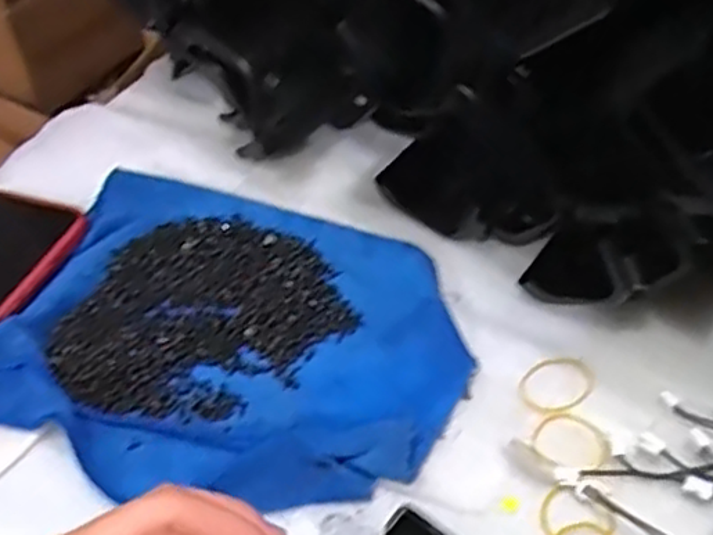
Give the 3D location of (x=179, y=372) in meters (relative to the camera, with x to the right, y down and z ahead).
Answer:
(-0.083, 0.049, 0.390)

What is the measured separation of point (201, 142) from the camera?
0.508m

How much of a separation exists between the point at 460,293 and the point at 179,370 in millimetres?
140

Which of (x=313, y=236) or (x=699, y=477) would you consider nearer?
(x=699, y=477)

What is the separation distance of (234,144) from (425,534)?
0.916 feet

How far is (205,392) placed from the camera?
1.254ft

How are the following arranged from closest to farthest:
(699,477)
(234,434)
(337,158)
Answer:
1. (699,477)
2. (234,434)
3. (337,158)

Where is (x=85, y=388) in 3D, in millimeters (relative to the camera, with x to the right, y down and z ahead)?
(-126, 56, 384)

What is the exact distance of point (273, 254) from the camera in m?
0.424

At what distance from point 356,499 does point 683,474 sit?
0.439 ft

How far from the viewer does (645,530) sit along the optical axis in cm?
32.0

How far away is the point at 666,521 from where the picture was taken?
1.052 ft

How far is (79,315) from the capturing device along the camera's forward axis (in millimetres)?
411

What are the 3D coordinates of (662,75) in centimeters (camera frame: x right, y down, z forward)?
(10.4, -6.5, 27.7)

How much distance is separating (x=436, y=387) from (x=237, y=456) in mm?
92

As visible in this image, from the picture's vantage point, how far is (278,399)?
1.226 ft

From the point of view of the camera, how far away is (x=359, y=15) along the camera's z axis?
0.365 metres

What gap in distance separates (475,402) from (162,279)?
0.575 feet

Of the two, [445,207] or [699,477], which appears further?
[445,207]

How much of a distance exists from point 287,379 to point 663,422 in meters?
0.167

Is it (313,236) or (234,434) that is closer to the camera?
(234,434)

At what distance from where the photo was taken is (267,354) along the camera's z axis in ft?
1.280

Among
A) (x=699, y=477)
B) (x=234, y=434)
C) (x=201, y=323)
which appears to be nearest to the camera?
(x=699, y=477)
